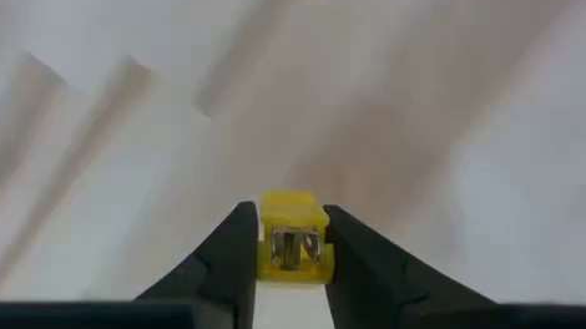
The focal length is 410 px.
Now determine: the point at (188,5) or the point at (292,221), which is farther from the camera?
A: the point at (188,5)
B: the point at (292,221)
A
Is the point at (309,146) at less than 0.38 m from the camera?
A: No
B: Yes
B
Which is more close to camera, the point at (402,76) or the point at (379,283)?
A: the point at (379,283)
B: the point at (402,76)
A
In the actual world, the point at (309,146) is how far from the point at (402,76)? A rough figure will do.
0.05 m
